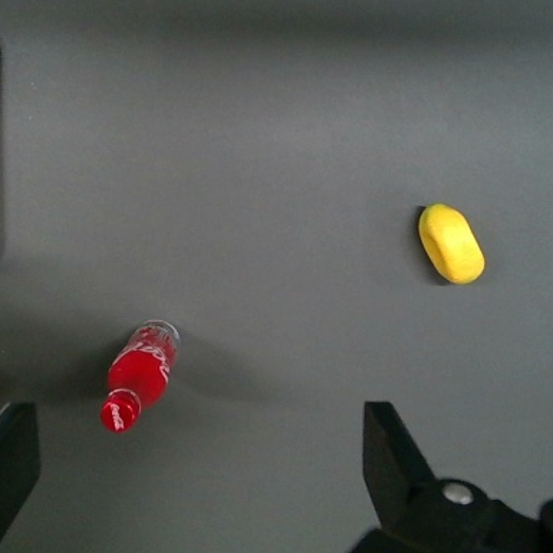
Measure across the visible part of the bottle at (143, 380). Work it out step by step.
Actual size ≈ 5.1 cm
Edges: (115, 361), (163, 393)
Apparent size = √((163 − 115)² + (393 − 361)²) = 58 px
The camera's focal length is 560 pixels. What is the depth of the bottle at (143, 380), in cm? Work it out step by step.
Distance from the camera = focal length × actual size / apparent size = 560 × 5.1 / 58 = 49.2 cm
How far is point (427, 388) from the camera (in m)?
0.607
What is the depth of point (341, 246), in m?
0.595
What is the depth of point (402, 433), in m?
0.119
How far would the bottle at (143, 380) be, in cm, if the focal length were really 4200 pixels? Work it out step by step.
Distance from the camera = focal length × actual size / apparent size = 4200 × 5.1 / 58 = 369.3 cm
